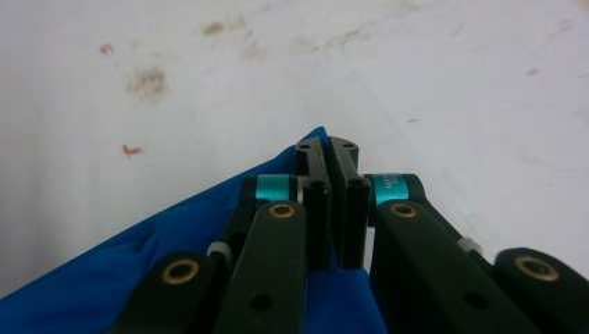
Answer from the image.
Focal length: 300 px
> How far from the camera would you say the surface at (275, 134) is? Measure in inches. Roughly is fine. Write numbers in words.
seven inches
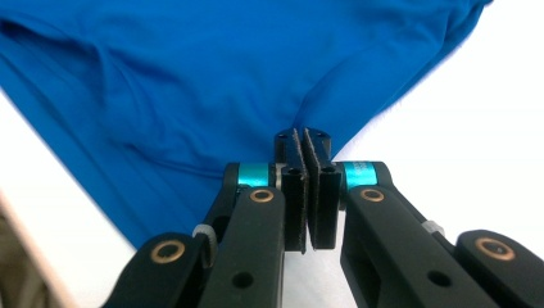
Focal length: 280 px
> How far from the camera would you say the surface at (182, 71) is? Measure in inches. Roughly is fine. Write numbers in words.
seven inches
